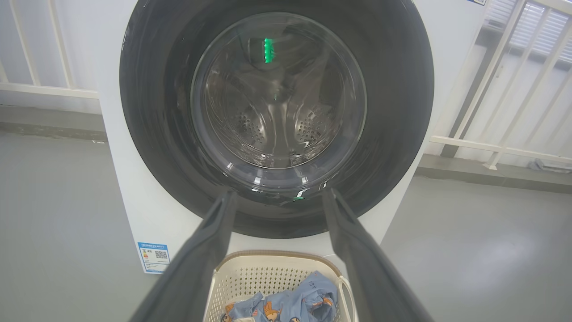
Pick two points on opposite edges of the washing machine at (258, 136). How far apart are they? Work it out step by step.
Actual size ≈ 51.6 cm
Opposite edges: (108, 136), (428, 136)
Apparent size = 428 − 108 = 320 px
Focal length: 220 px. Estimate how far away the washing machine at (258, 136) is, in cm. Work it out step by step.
Distance from the camera = focal length × actual size ÷ apparent size = 220 × 51.6 ÷ 320 = 35.5 cm
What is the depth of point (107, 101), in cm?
33.5
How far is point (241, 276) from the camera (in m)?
0.499
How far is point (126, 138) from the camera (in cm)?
36.3
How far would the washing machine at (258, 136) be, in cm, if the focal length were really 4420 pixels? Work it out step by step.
Distance from the camera = focal length × actual size ÷ apparent size = 4420 × 51.6 ÷ 320 = 712.7 cm
